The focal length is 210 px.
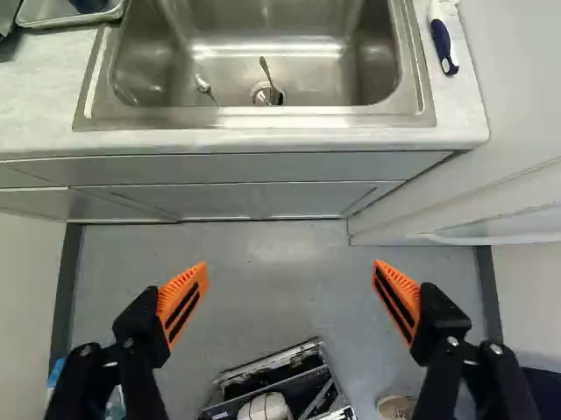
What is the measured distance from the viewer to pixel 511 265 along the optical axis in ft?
3.302

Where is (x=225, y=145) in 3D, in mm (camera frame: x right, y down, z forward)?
(-108, -127, 362)

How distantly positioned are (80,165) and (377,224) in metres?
0.859

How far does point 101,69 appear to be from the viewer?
0.379 m

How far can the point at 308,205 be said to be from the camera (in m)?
0.815

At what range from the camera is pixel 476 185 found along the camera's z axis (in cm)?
35.3

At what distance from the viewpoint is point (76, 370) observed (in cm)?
9.0

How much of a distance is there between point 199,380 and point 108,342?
0.487 metres

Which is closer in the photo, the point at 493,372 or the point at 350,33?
the point at 493,372

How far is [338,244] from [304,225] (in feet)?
0.684

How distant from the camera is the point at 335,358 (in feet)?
3.372

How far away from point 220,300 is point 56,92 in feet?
3.120

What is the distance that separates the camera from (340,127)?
358mm

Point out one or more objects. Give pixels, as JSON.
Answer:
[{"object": "shallow metal tray", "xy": [53, 19]}]

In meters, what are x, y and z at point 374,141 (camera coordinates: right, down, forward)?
(0.150, -0.135, 0.362)

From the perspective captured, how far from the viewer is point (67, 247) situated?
1.015 metres

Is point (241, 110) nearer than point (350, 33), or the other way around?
point (241, 110)

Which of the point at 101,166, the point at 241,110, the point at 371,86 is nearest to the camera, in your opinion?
the point at 241,110
